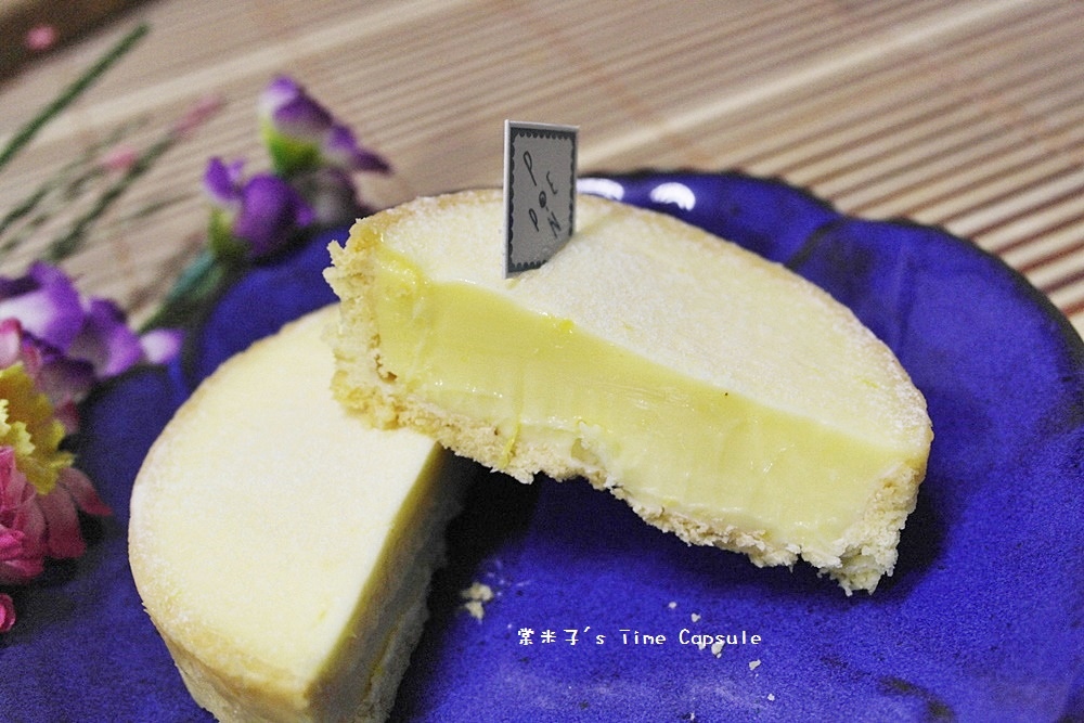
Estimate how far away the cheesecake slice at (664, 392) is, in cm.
19.1
